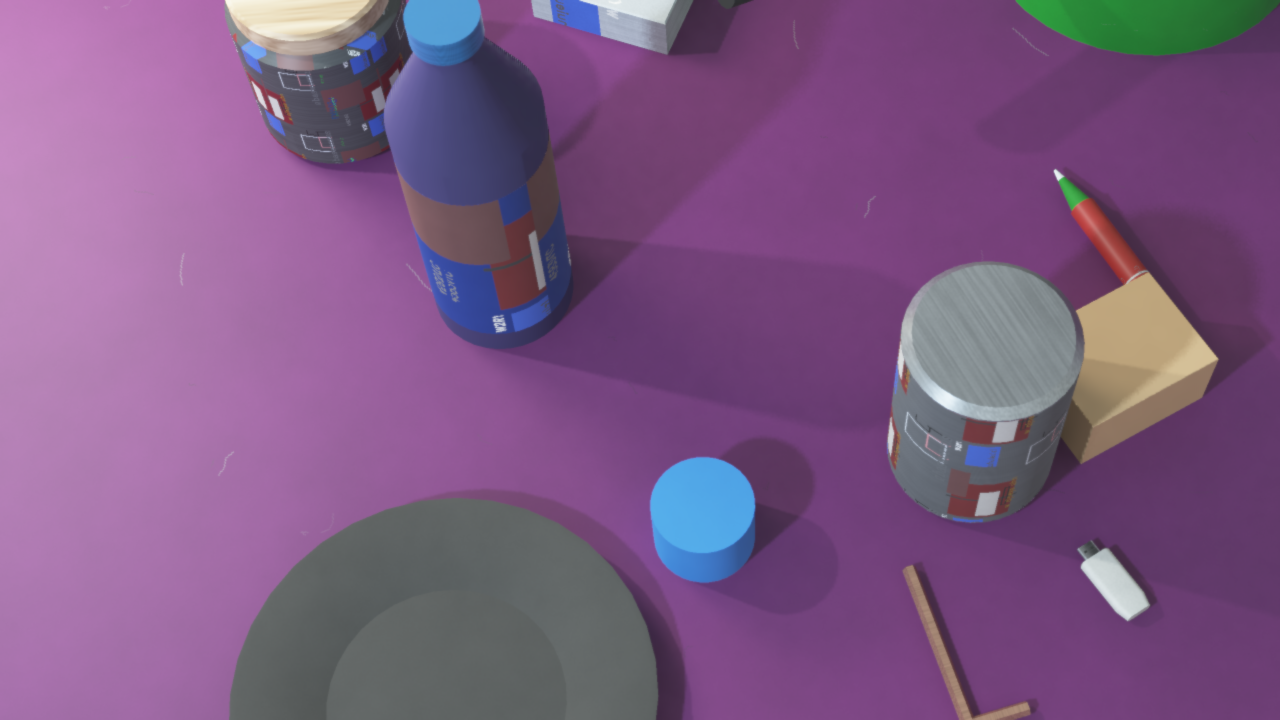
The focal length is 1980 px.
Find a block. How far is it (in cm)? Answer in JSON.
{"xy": [1133, 367], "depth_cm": 87.2}
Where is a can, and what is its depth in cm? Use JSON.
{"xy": [982, 390], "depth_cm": 79.0}
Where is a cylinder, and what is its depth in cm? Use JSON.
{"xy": [703, 519], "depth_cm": 85.3}
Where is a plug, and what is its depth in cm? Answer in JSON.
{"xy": [1113, 581], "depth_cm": 85.8}
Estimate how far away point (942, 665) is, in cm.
84.7
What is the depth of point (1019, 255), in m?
0.94
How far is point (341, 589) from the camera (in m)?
0.87
